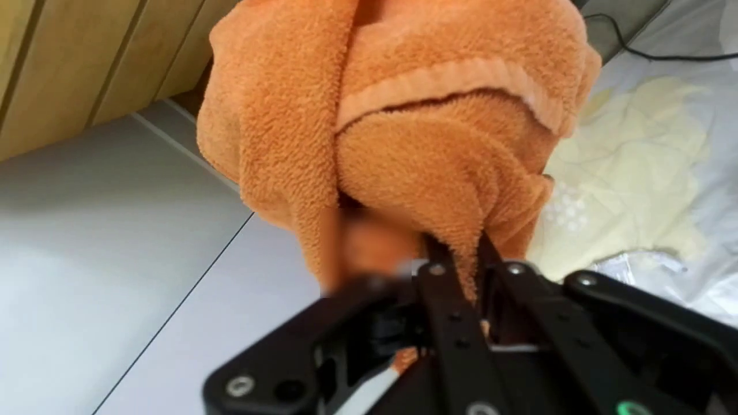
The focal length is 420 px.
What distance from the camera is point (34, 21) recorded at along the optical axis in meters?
0.543

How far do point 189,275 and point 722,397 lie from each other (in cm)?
84.2

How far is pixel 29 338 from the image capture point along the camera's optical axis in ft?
1.904

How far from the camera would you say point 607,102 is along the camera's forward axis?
656 millimetres

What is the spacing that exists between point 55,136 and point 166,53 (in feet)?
0.922

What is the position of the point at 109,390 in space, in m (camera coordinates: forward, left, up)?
(0.609, 0.377, -0.261)

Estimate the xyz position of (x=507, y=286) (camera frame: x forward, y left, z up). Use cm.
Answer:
(11.9, -3.8, -2.2)

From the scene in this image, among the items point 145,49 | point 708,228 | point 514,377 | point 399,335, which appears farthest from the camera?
point 145,49

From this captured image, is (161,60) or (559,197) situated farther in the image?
(161,60)

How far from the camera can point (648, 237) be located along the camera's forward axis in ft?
2.036

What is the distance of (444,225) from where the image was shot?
141 millimetres

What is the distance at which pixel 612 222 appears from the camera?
0.634 m

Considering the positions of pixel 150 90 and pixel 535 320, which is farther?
pixel 150 90

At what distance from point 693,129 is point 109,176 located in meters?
1.000

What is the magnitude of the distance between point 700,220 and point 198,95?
120.2cm

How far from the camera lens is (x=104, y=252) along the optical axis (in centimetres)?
73.6

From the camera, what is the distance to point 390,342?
0.403 feet

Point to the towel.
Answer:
(450, 143)
